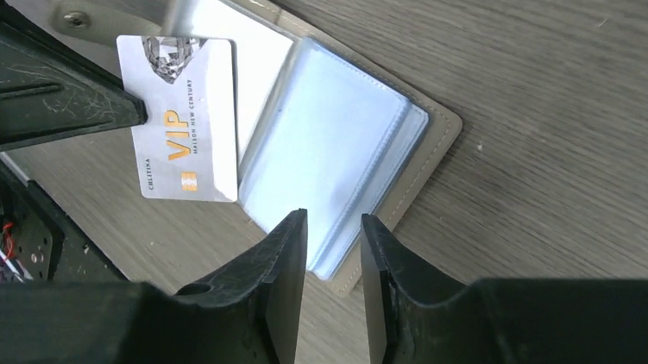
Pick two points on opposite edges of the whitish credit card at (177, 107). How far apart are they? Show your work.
Physical span ≈ 8.4 cm
Edge pixels: (176, 38), (179, 198)
Span in pixels = √((179 − 176)² + (198 − 38)²) = 160 px
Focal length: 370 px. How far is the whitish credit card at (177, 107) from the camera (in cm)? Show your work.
Distance from the camera = focal length × physical span / span in pixels = 370 × 8.4 / 160 = 19.4 cm
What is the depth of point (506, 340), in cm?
3.1
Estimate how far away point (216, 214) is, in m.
0.228
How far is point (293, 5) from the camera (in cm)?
17.9
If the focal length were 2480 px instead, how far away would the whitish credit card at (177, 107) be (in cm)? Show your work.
Distance from the camera = focal length × physical span / span in pixels = 2480 × 8.4 / 160 = 130.2 cm
